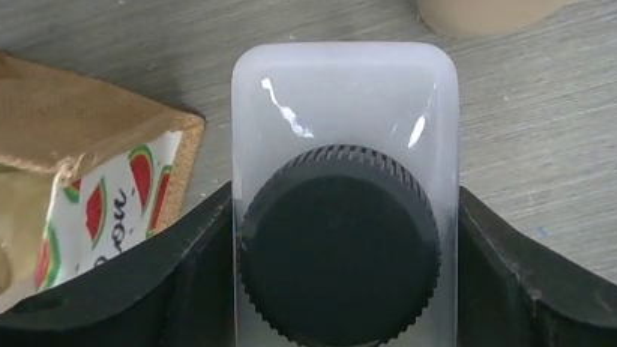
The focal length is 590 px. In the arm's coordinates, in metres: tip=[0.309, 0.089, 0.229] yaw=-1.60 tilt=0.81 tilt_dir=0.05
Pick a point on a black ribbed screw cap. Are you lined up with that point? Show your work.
Black ribbed screw cap: pixel (341, 251)
Where the gripper would land if it went straight down: (345, 196)
Error right in the picture ≈ 0.004 m
Error up in the picture ≈ -0.001 m
Picture right, in the arm's axes = (cos(yaw), sin(yaw)) = (cos(-1.60), sin(-1.60)) = (-0.029, -1.000)
Picture up, in the arm's axes = (-sin(yaw), cos(yaw)) = (1.000, -0.029)
Move = error right × picture right + error up × picture up = 0.004 × (-0.029, -1.000) + (-0.001) × (1.000, -0.029) = (-0.001, -0.004) m
New position = tip + move = (0.309, 0.089) + (-0.001, -0.004) = (0.308, 0.085) m
Length of the move = √((-0.001)² + (-0.004)²) = 0.004 m
Lined up (within 0.02 m)? 0.004 < 0.02, so yes
